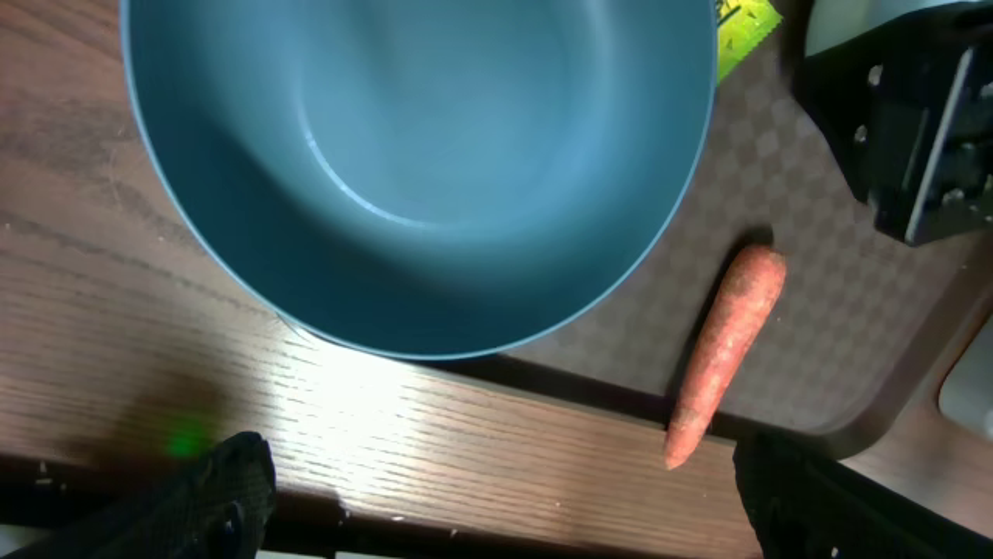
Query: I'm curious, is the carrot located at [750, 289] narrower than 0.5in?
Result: no
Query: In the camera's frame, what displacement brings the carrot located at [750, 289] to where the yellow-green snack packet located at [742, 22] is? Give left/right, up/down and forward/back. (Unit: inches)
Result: left: 1in; up: 5in; back: 1in
